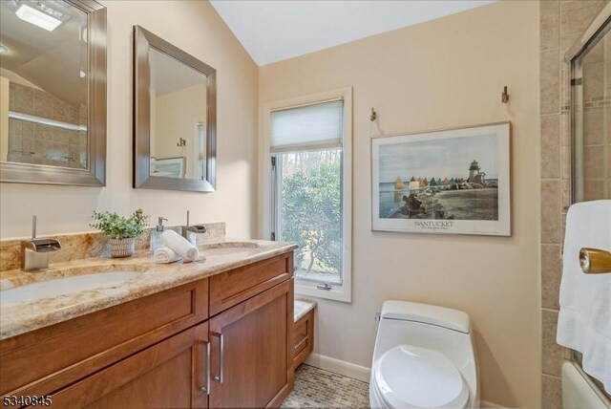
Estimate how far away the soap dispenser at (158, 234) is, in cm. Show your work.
Opposite edges: (161, 216), (152, 252)
True size: about 18.1 cm
Size in pixels = sqrt((161 - 152)^2 + (252 - 216)^2) = 37 px
Focal length: about 280 px
Depth = focal length * true size / size in pixels = 280 * 18.1 / 37 = 137.0 cm
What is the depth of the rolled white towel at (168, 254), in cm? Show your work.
Opposite edges: (153, 260), (180, 258)
True size: about 10.3 cm
Size in pixels = sqrt((180 - 153)^2 + (260 - 258)^2) = 27 px
Depth = focal length * true size / size in pixels = 280 * 10.3 / 27 = 106.8 cm
